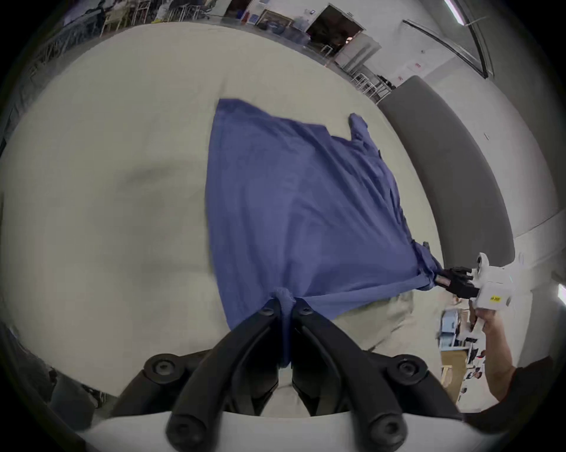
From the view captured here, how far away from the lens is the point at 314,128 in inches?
13.80

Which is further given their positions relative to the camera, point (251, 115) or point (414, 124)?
point (414, 124)

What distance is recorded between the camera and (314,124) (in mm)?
361

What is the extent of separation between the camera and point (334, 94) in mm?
557

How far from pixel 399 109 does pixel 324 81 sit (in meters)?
0.802

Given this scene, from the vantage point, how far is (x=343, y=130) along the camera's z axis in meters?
0.442

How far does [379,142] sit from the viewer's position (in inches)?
23.79

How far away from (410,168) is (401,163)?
6.35 inches

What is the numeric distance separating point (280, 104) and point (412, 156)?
1.048m

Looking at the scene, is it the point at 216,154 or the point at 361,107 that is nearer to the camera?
the point at 216,154

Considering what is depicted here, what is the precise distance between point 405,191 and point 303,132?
1.793 ft

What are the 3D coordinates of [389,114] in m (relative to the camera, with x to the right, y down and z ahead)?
(0.851, -0.896, 0.964)

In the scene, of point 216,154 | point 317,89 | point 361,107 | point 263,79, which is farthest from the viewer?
point 361,107

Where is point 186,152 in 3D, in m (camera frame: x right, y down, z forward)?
(-0.132, -0.102, 0.191)

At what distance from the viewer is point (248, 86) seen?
30.4cm

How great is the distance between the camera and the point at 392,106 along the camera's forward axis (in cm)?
92.8

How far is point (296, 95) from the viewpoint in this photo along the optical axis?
387 millimetres

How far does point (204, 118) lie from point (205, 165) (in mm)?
108

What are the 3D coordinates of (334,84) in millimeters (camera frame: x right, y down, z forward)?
(275, -765, 656)

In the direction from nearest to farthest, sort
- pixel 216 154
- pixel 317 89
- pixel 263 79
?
pixel 216 154, pixel 263 79, pixel 317 89

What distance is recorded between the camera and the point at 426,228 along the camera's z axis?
0.622 meters

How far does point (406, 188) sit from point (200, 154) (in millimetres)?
777

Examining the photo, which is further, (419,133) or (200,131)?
(419,133)
